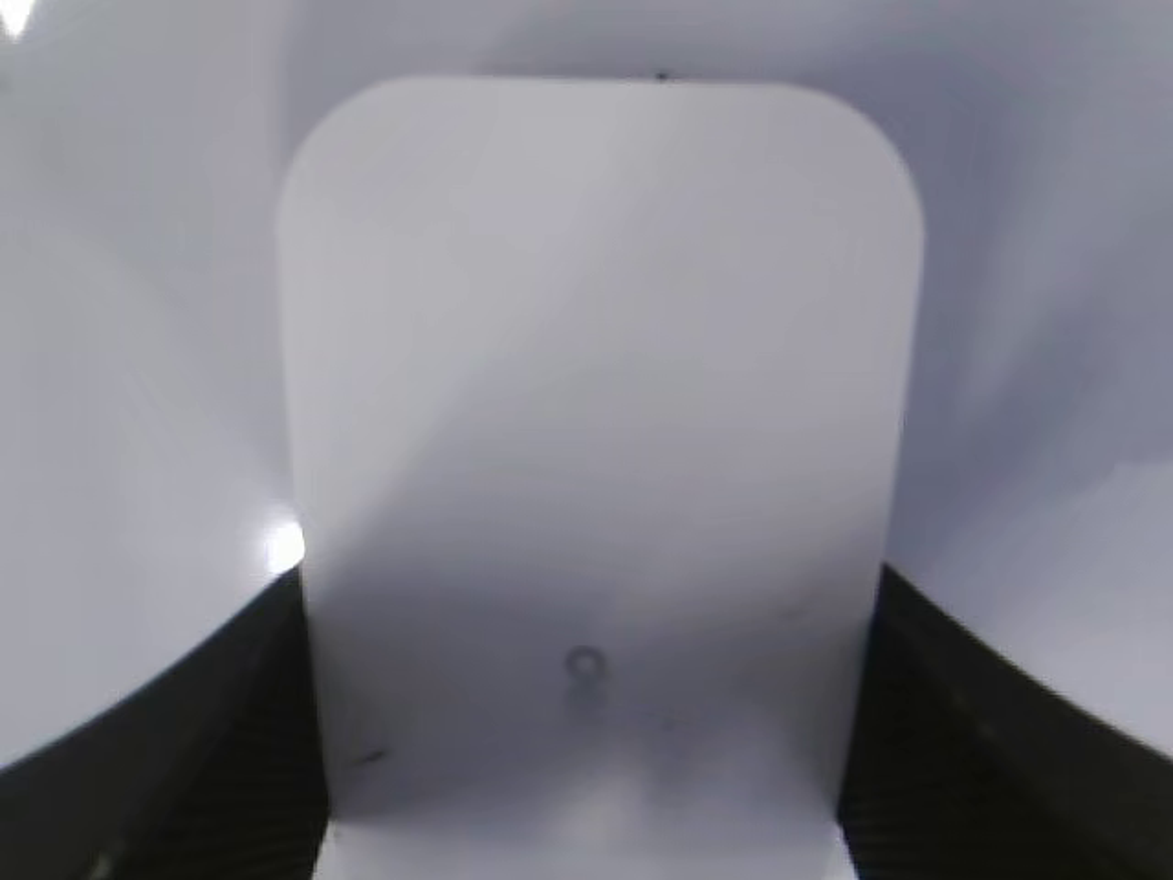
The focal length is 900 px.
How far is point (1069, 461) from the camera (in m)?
0.13
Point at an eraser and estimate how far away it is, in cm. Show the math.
Location: (596, 422)
Endpoints: (294, 479), (893, 479)
Size in the image = 893 − 294 = 599 px
Actual size ≈ 6.1 cm
Depth = focal length × actual size ÷ size in the image = 900 × 6.1 ÷ 599 = 9.2 cm
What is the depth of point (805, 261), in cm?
8.5
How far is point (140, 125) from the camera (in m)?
0.12
